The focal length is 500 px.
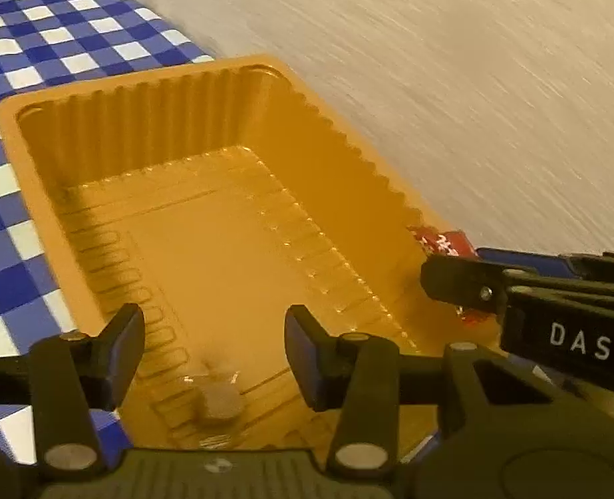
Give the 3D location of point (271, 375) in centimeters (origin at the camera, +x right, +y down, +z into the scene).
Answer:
(-1.8, 7.0, 27.0)

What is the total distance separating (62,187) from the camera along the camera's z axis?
29.1 centimetres

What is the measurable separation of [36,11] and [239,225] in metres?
0.337

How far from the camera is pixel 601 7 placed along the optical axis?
0.228 metres

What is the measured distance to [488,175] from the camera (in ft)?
1.081

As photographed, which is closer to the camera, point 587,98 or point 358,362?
point 358,362

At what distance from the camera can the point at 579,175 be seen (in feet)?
0.932

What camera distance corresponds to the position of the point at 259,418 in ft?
0.824

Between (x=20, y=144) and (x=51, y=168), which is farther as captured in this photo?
(x=51, y=168)

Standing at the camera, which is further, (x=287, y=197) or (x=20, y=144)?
(x=287, y=197)

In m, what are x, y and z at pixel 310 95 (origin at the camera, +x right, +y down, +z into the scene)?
(0.005, -0.108, 0.341)

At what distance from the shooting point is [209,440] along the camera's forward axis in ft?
0.766

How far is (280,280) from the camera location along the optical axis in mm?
313

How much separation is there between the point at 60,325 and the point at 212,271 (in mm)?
98

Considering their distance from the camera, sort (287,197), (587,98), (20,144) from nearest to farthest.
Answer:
(20,144) < (587,98) < (287,197)

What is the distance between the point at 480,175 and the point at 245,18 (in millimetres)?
245

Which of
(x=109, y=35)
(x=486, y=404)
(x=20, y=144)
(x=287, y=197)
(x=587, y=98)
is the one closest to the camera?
(x=486, y=404)

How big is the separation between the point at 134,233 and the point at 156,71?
109 millimetres

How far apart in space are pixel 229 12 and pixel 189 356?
1.045 feet

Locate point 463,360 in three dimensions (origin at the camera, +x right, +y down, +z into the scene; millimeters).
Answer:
(31, 22, 93)

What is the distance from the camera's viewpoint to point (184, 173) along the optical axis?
1.120ft

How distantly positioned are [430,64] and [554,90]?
0.298ft

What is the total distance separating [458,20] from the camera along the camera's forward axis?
0.958 ft
